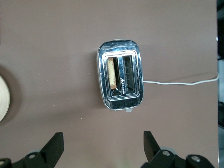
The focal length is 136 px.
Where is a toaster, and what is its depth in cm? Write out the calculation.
Pixel: (120, 102)
Opposite edges: (116, 39), (124, 109)
Size in pixels = √((124 − 116)² + (109 − 39)²) = 70 px
Physical size ≈ 24.2 cm
Depth = focal length × physical size ÷ size in pixels = 136 × 24.2 ÷ 70 = 47.0 cm
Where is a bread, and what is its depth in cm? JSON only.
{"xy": [110, 74], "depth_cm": 46.6}
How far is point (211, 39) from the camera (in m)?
0.688
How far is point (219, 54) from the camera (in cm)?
72.9
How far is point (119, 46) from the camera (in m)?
0.452
